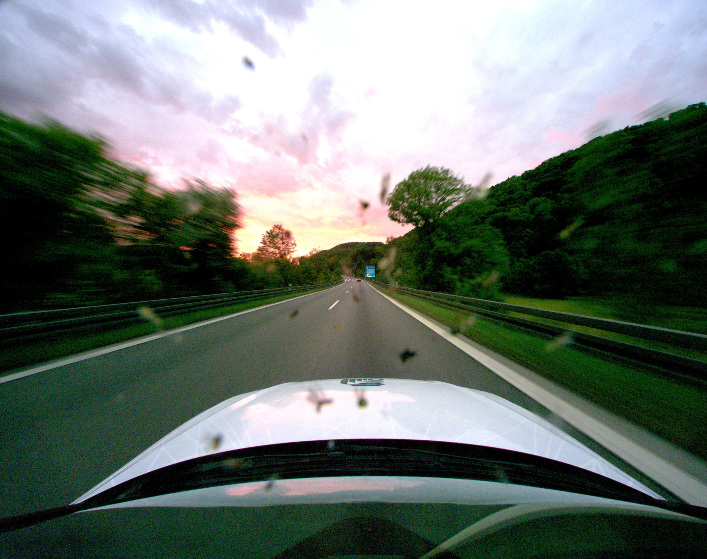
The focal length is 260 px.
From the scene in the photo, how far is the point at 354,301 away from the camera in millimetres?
18768

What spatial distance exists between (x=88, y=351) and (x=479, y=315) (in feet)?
31.7

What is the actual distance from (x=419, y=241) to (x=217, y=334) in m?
32.5

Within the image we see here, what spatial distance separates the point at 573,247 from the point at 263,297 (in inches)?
694

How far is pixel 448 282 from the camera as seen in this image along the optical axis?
25626mm

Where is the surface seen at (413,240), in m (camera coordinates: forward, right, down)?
(39.77, 8.24, -5.62)

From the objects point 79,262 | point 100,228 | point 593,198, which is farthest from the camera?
point 100,228

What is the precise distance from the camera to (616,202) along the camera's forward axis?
1007 centimetres

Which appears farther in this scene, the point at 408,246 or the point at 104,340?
the point at 408,246

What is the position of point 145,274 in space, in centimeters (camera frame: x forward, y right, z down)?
(1617, -1302, -20)

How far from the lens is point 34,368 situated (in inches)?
186

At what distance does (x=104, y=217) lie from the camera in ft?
45.1

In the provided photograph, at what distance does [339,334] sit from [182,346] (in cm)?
377

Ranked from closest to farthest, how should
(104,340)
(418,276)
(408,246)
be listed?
(104,340)
(418,276)
(408,246)

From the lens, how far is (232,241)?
19.1m

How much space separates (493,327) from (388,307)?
814 centimetres

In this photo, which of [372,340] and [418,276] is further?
[418,276]

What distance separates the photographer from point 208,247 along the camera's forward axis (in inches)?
758

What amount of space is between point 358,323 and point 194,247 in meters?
13.5

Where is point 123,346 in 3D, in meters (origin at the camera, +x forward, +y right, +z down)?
(6.23, -5.54, 1.60)

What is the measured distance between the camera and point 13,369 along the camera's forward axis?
4.71 m

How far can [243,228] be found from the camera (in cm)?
1969

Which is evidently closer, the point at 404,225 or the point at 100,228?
the point at 100,228
